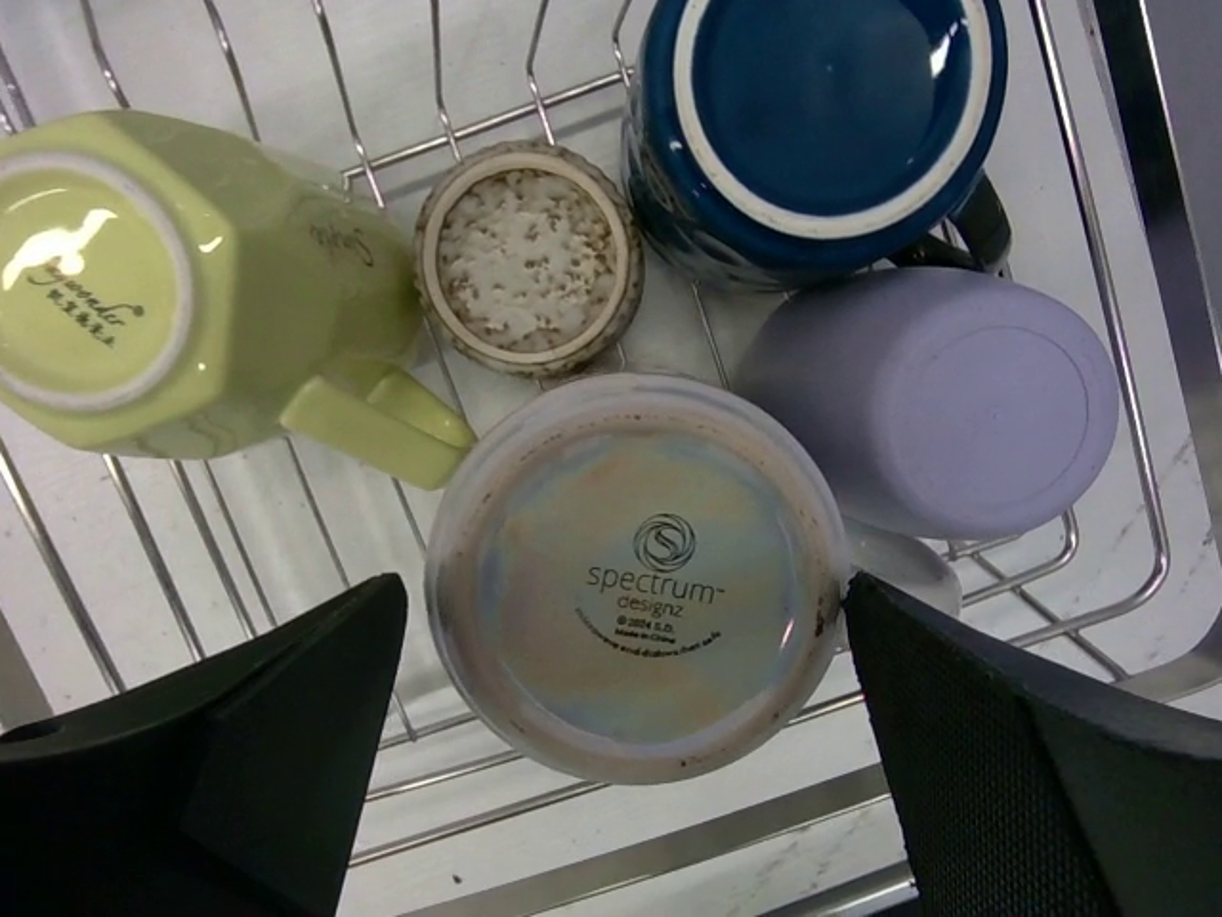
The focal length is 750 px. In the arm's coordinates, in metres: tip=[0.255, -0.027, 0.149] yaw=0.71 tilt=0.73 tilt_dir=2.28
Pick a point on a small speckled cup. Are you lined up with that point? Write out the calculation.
Small speckled cup: at (529, 255)
Spot straight below the gripper: (619, 560)
Offset right in the picture ≈ -0.026 m
Offset up in the picture ≈ 0.068 m
Picture right, in the arm's axes = (cos(yaw), sin(yaw)) = (cos(0.71), sin(0.71)) = (0.758, 0.652)
Picture up, in the arm's axes = (-sin(yaw), cos(yaw)) = (-0.652, 0.758)
Move = offset right × picture right + offset up × picture up = -0.026 × (0.758, 0.652) + 0.068 × (-0.652, 0.758) = (-0.064, 0.035) m
New position = tip + move = (0.255, -0.027) + (-0.064, 0.035) = (0.191, 0.008) m
Distance to move = √((-0.064)² + 0.035²) = 0.073 m
Lined up (within 0.02 m)? 0.073 ≥ 0.02, so no
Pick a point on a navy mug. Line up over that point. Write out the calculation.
Navy mug: at (821, 115)
Spot straight below the gripper: (619, 560)
Offset right in the picture ≈ 0.043 m
Offset up in the picture ≈ 0.092 m
Picture right, in the arm's axes = (cos(yaw), sin(yaw)) = (cos(0.71), sin(0.71)) = (0.758, 0.652)
Picture up, in the arm's axes = (-sin(yaw), cos(yaw)) = (-0.652, 0.758)
Move = offset right × picture right + offset up × picture up = 0.043 × (0.758, 0.652) + 0.092 × (-0.652, 0.758) = (-0.027, 0.098) m
New position = tip + move = (0.255, -0.027) + (-0.027, 0.098) = (0.228, 0.071) m
Distance to move = √((-0.027)² + 0.098²) = 0.102 m
Lined up already (within 0.02 m)? 0.102 ≥ 0.02, so no
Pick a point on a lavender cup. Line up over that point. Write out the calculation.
Lavender cup: at (936, 402)
Spot straight below the gripper: (619, 560)
Offset right in the picture ≈ 0.064 m
Offset up in the picture ≈ 0.030 m
Picture right, in the arm's axes = (cos(yaw), sin(yaw)) = (cos(0.71), sin(0.71)) = (0.758, 0.652)
Picture up, in the arm's axes = (-sin(yaw), cos(yaw)) = (-0.652, 0.758)
Move = offset right × picture right + offset up × picture up = 0.064 × (0.758, 0.652) + 0.030 × (-0.652, 0.758) = (0.029, 0.064) m
New position = tip + move = (0.255, -0.027) + (0.029, 0.064) = (0.284, 0.037) m
Distance to move = √(0.029² + 0.064²) = 0.070 m
Lined up already (within 0.02 m)? 0.070 ≥ 0.02, so no
